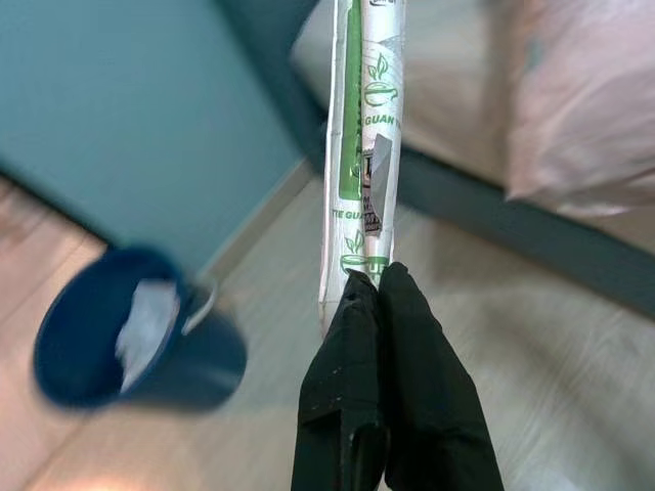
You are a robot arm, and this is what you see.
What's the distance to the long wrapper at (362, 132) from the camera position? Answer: 0.125 m
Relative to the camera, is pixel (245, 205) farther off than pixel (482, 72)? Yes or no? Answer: yes
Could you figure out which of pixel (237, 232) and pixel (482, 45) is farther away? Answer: pixel (237, 232)
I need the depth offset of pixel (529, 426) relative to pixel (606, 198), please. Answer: 0.280 m
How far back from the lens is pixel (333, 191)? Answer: 0.126 m
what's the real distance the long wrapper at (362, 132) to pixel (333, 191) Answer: 0.020 m
